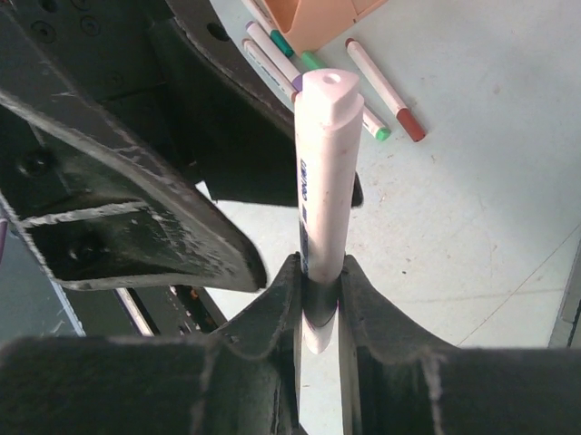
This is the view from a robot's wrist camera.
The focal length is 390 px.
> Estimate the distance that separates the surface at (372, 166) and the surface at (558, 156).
Just about 14.9 cm.
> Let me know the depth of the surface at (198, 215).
9.5 cm.
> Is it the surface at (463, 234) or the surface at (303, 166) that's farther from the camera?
I think the surface at (463, 234).
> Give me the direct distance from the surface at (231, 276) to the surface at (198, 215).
Straight line: 1.8 cm.
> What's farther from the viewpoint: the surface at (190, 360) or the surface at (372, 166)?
Looks like the surface at (372, 166).
